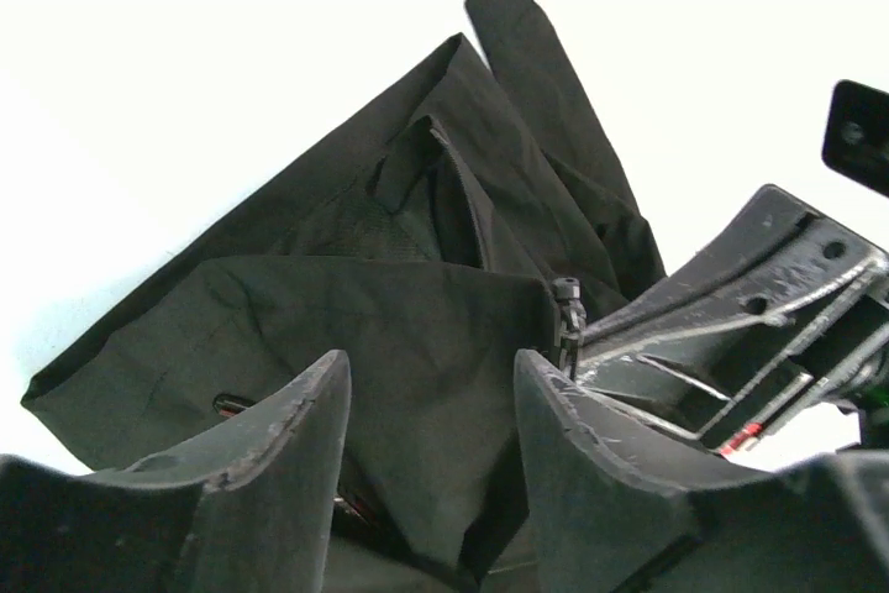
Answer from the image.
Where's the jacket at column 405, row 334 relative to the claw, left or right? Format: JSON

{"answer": "left"}

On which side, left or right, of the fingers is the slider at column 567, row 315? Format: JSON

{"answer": "right"}

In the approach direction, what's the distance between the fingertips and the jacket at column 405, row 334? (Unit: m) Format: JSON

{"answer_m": 0.056}

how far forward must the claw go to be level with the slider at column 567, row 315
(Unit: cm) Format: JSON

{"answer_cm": 3.5}

